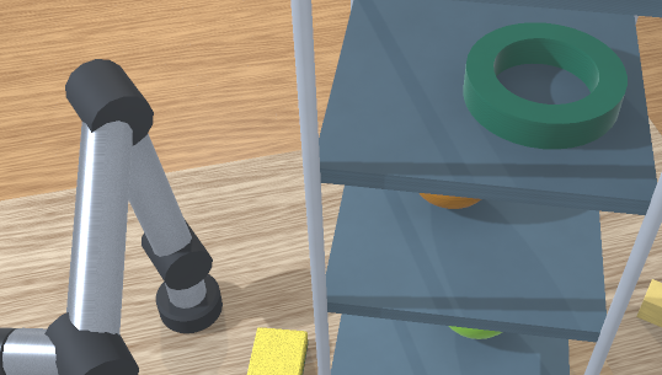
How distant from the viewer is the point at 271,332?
1.02 m

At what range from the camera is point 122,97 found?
0.77 m

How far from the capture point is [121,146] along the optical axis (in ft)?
2.57

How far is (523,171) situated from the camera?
1.844 feet

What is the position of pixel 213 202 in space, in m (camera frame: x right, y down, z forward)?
(-0.169, 0.021, 1.211)

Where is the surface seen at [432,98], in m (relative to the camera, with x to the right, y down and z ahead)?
(0.075, -0.066, 0.616)

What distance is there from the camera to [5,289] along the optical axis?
3.651ft

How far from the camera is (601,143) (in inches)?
22.81

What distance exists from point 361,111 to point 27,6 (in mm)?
2437

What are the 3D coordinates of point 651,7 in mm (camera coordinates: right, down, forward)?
(171, -96, 439)

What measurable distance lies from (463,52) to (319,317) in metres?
0.25

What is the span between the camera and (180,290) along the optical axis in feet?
3.33

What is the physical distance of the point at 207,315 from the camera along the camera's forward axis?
1041 mm

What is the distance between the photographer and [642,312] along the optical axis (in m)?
1.04
